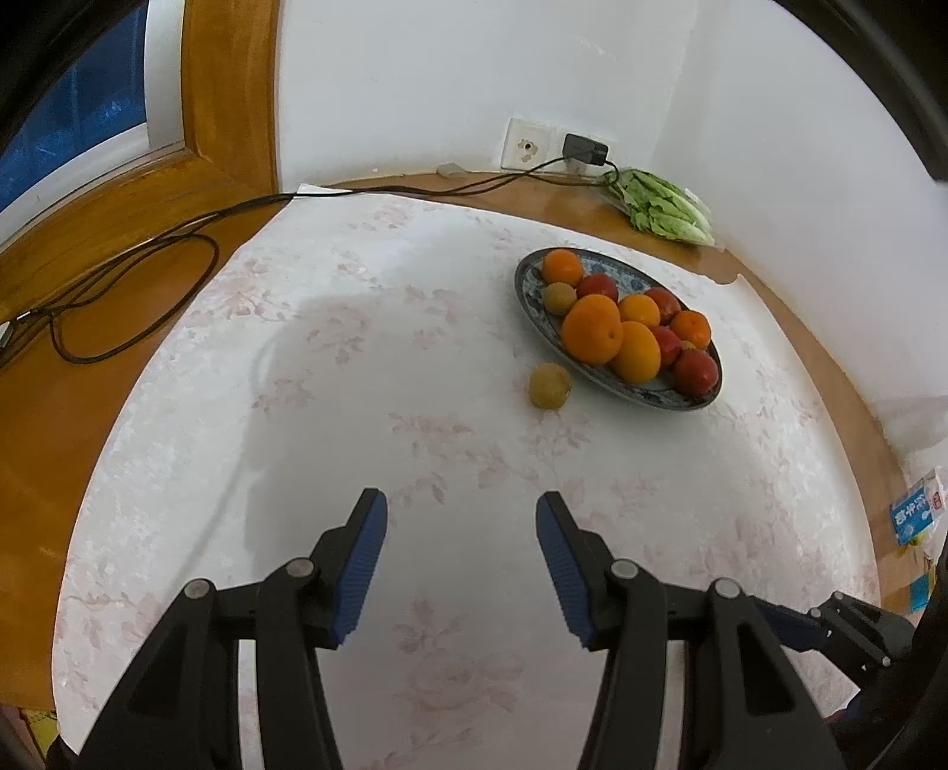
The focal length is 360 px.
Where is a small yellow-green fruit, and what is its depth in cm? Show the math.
Location: (550, 385)
Opposite edges: (541, 410), (557, 364)
Size in pixels = sqrt((557 - 541)^2 + (410 - 364)^2) = 49 px
Real size ≈ 2.6 cm
Distance = focal length * real size / size in pixels = 360 * 2.6 / 49 = 19.1 cm
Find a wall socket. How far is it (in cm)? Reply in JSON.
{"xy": [527, 145], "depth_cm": 45.8}
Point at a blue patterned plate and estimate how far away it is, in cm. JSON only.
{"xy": [529, 283], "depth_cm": 25.0}
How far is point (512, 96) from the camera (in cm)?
38.3
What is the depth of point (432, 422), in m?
0.180
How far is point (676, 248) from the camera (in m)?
0.443
